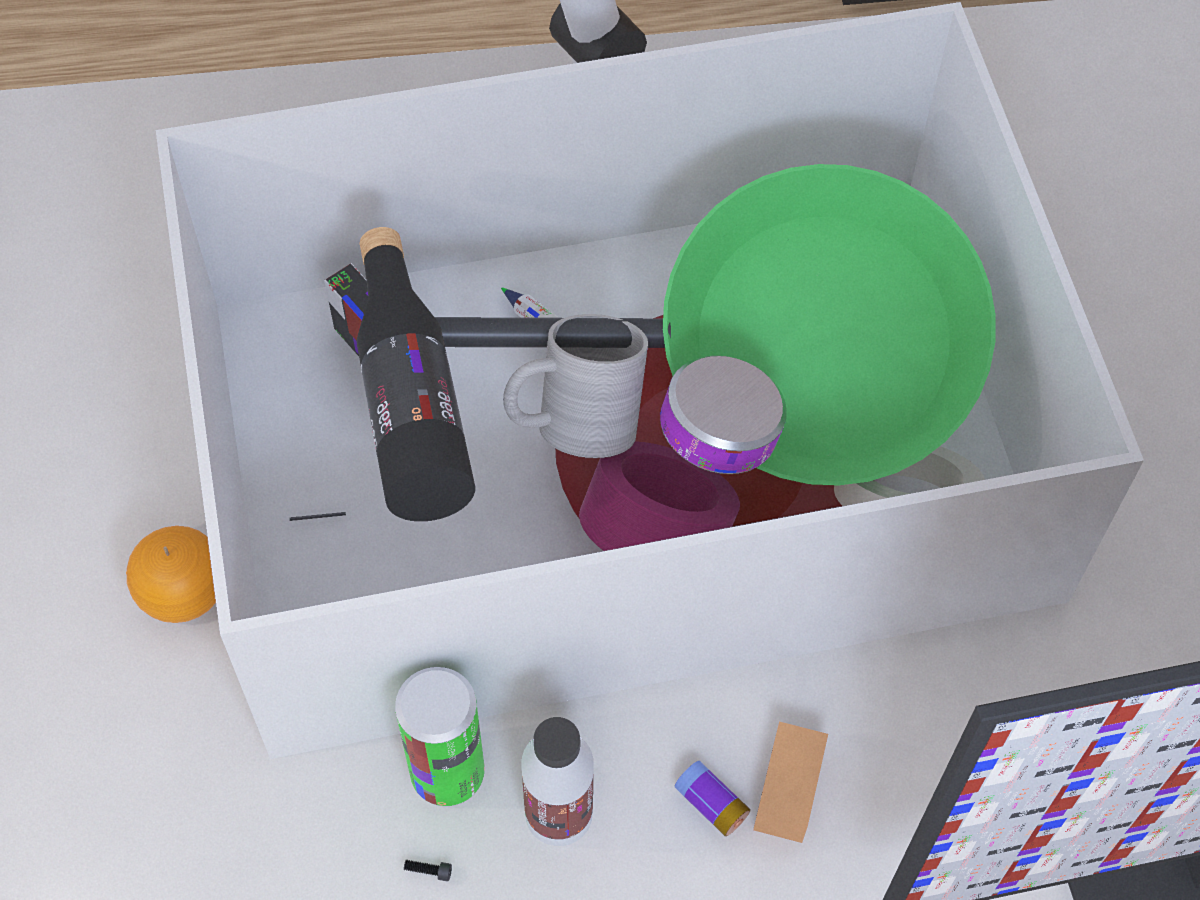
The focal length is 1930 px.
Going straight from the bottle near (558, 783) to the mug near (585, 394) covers 0.9 ft.
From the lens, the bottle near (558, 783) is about 4.1 ft away.
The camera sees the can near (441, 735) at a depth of 4.1 ft.
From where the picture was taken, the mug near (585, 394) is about 4.4 ft away.
